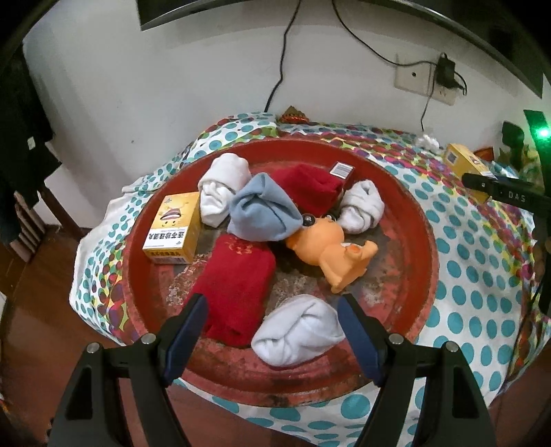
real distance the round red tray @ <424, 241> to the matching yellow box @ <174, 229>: 10in.
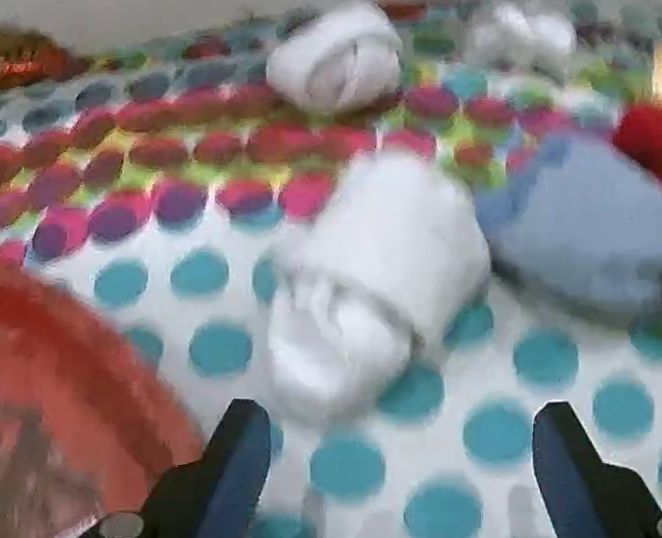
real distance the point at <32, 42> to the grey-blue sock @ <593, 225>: 13in.
